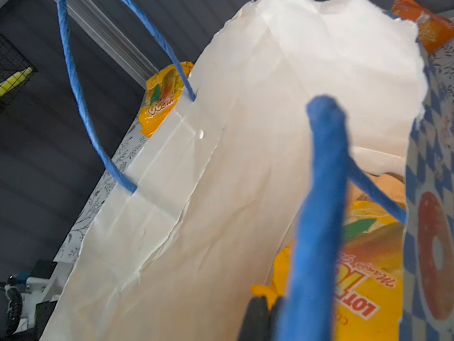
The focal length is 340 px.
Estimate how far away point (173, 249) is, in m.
0.274
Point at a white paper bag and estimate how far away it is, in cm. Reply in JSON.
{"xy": [232, 145], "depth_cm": 29.7}
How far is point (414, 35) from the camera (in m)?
0.184
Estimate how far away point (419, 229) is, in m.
0.131
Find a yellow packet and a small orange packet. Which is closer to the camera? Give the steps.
Yellow packet: at (164, 86), depth ≈ 76.5 cm
Small orange packet: at (436, 30), depth ≈ 49.7 cm
Compare the depths: 49.7 < 76.5
Closer to the camera: small orange packet
